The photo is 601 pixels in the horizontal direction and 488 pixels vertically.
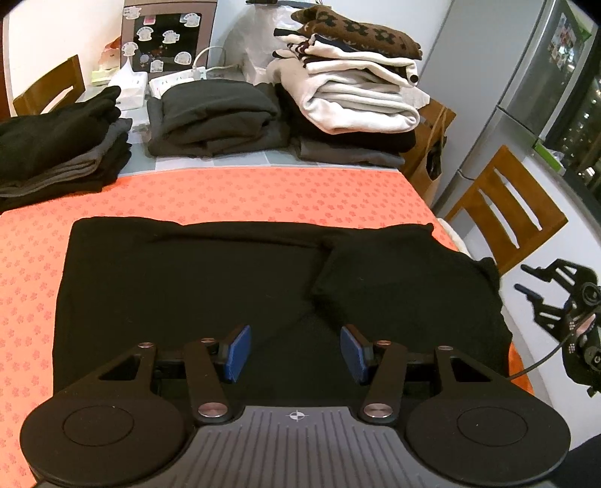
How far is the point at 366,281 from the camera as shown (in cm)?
34.3

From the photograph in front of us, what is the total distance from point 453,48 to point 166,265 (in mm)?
1468

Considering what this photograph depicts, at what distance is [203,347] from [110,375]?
0.118 ft

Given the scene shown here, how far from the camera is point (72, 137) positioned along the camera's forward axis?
27.2 cm

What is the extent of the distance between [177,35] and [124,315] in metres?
0.77

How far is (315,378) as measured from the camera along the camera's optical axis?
0.26 metres

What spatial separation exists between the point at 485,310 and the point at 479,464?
43.1 cm

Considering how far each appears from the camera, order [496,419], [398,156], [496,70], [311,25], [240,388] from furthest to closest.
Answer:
[496,70]
[398,156]
[311,25]
[240,388]
[496,419]

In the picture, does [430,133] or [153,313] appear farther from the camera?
[430,133]

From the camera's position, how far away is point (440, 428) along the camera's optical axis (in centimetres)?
5.0

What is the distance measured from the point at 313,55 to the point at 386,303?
410 millimetres

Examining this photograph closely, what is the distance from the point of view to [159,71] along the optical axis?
1.999ft

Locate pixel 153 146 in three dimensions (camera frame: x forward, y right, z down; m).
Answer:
(0.396, -0.238, -0.192)

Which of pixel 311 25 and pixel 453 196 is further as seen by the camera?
pixel 453 196

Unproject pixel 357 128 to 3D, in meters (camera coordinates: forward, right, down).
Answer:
(0.445, 0.106, -0.232)

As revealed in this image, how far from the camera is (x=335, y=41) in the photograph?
359mm

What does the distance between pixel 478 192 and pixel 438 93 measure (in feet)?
1.80

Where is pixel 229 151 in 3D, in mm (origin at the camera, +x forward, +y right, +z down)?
(449, -116, -190)

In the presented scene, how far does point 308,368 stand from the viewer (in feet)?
0.86

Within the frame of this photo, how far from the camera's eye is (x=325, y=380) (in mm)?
259

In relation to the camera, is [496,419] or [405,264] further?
[405,264]

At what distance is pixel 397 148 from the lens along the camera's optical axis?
21.29 inches

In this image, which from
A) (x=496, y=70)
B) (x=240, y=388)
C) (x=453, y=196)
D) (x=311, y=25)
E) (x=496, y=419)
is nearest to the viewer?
(x=496, y=419)
